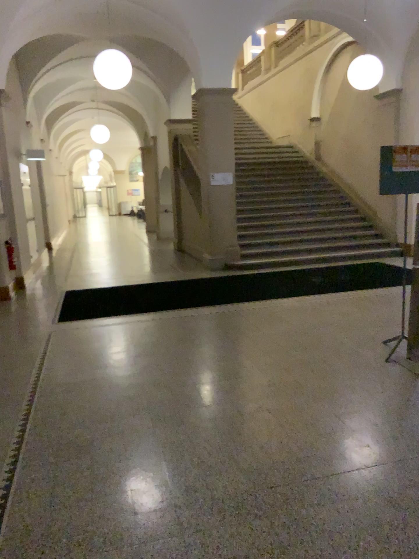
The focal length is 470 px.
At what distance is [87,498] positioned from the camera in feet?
7.77

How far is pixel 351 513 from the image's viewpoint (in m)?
2.19

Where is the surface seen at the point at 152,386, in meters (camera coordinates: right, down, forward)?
(-0.44, 0.89, 3.68)

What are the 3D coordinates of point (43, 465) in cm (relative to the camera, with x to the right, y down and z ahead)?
(-95, 110, 268)

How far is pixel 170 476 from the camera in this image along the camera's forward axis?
251 cm

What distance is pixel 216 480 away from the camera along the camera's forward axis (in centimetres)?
246

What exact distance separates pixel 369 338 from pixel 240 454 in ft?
7.57

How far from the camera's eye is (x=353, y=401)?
3.26 meters

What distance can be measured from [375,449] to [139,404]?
1627mm

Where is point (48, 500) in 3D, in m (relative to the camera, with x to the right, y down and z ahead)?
(-0.81, 1.15, 2.36)

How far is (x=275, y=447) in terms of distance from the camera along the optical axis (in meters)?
2.75

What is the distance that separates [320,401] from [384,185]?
1.86 meters

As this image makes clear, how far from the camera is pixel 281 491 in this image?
2.36 metres

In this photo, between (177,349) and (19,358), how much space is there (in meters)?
1.49

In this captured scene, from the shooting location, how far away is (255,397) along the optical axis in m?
3.41

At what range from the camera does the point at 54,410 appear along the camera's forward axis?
335 cm

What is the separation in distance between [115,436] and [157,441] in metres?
0.28
